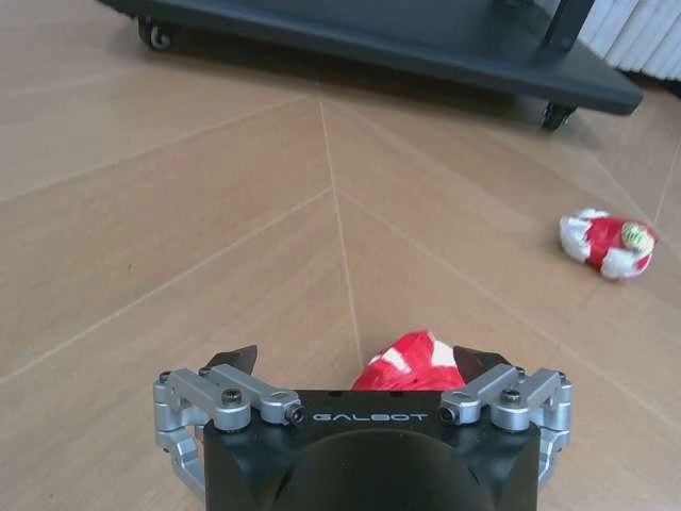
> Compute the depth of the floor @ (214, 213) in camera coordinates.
About 34.9 centimetres.
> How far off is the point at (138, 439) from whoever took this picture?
About 22.1 centimetres.
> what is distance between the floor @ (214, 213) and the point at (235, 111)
About 17.4 centimetres.
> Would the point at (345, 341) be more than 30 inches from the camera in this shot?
No.
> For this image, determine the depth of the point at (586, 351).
About 33.6 centimetres.
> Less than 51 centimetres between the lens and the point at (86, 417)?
Yes.
